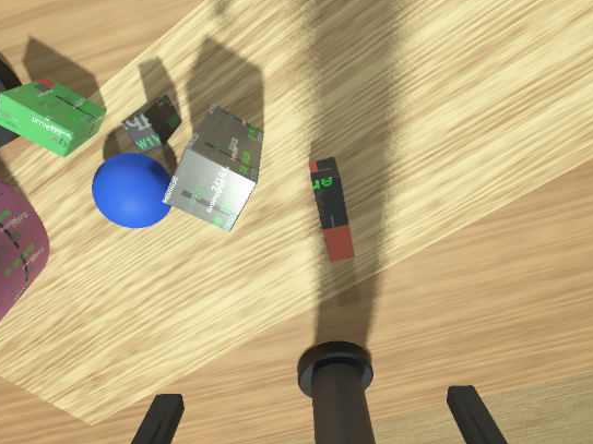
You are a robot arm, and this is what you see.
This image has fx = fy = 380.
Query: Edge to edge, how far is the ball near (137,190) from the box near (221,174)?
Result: 2.2cm
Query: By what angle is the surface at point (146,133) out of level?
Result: 1°
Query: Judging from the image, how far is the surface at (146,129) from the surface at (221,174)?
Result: 6.8cm
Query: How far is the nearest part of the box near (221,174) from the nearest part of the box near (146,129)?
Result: 1.5cm
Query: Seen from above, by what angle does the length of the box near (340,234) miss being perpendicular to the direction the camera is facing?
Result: 77°
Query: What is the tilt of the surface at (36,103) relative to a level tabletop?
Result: 90°
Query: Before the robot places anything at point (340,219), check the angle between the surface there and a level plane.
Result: 0°
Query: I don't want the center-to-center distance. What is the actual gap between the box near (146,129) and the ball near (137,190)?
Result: 1.6cm
